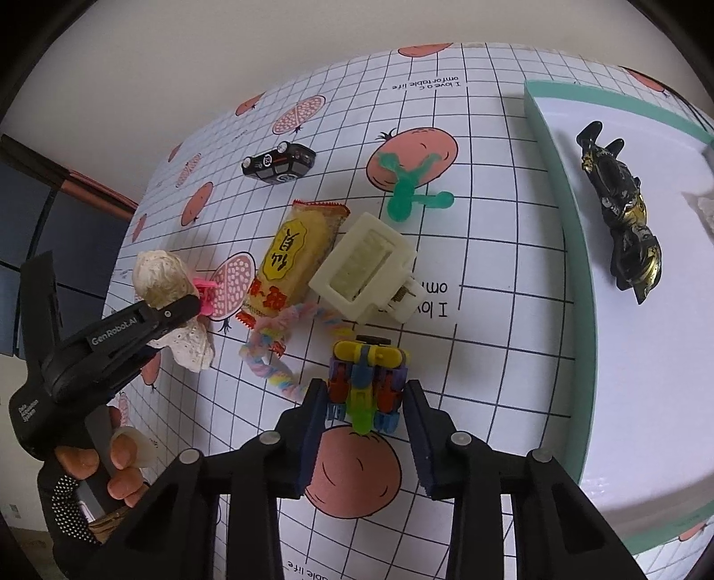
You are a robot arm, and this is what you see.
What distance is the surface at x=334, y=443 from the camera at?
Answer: 15 cm
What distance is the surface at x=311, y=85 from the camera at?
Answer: 26 cm
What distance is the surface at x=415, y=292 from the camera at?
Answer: 14 cm
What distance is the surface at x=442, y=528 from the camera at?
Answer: 11 cm
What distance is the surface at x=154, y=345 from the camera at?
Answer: 17 cm
